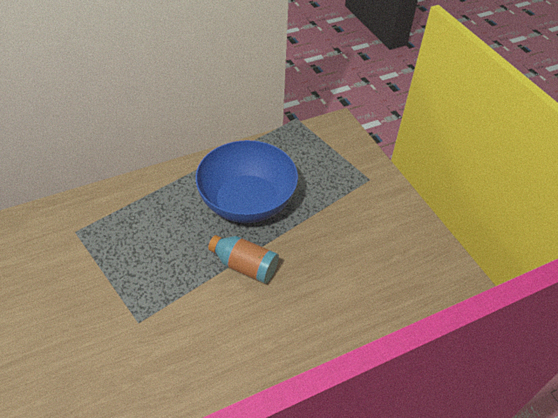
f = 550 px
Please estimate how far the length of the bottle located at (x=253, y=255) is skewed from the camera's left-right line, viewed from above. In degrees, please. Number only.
27
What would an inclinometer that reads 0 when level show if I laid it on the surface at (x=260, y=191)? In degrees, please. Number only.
0
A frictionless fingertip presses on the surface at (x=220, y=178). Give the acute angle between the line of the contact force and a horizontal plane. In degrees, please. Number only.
44
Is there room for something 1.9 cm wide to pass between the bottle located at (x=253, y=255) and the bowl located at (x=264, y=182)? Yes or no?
Yes
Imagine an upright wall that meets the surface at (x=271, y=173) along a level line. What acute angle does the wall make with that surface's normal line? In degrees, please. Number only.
48
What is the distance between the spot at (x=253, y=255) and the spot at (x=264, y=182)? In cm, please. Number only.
22.1
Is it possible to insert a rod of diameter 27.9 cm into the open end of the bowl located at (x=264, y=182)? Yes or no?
No
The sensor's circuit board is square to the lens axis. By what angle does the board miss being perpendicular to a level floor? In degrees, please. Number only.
50
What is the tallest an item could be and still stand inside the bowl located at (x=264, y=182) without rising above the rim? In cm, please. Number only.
6.4
